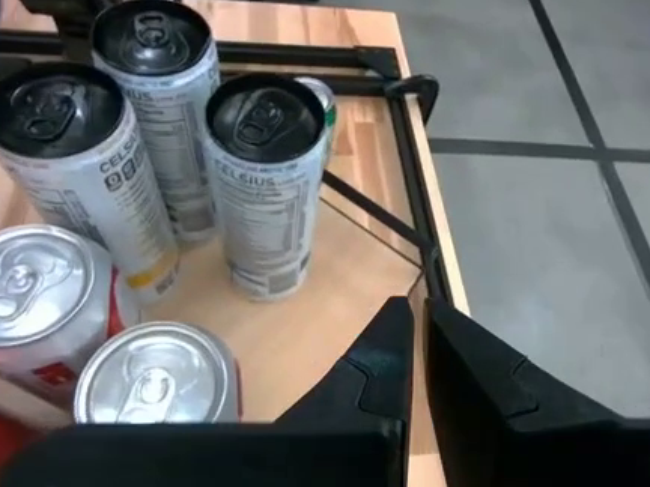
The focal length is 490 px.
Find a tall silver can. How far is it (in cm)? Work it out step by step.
Location: (265, 140)
Edges: (211, 187), (318, 187)
Span in the image = 318 - 211 = 107 px
Real span ~ 5.0 cm
Depth = focal length * real span / span in the image = 490 * 5.0 / 107 = 22.9 cm
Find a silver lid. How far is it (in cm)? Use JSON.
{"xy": [17, 283], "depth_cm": 19.3}
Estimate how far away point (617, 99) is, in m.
2.048
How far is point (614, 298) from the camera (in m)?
1.538
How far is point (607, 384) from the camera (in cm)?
138.7
